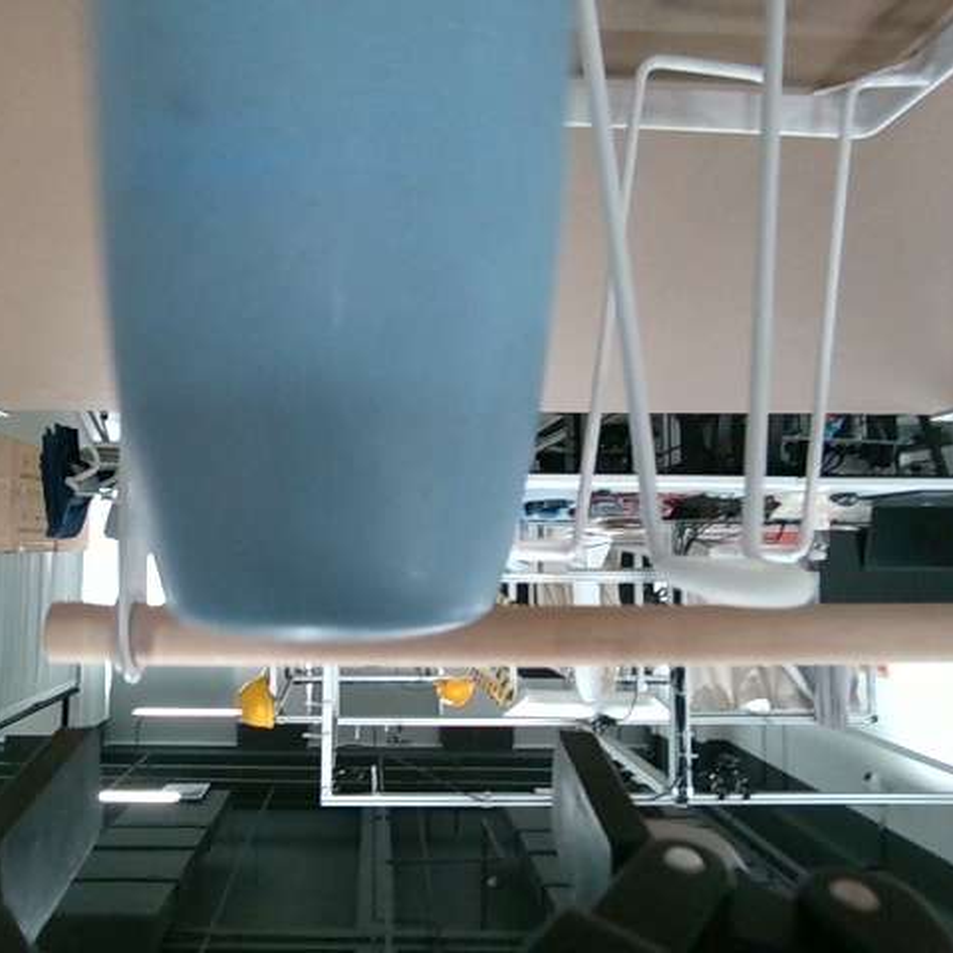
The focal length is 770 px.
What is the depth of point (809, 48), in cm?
23.1
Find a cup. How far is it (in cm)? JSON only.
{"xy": [330, 298], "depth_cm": 11.5}
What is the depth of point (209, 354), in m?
0.120
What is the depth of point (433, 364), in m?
0.122
